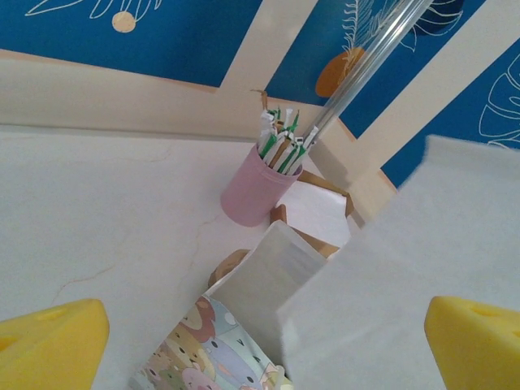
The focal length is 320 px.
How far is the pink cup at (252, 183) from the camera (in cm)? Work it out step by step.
Actual span ≈ 9.8 cm
Edge pixels: (235, 173), (277, 200)
Apparent span = √((277 − 235)² + (200 − 173)²) = 50 px
Distance from the camera = focal length × actual span ÷ apparent span = 320 × 9.8 ÷ 50 = 62.7 cm
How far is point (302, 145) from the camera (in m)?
0.52
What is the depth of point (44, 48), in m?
0.49
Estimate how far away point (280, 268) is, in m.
0.33
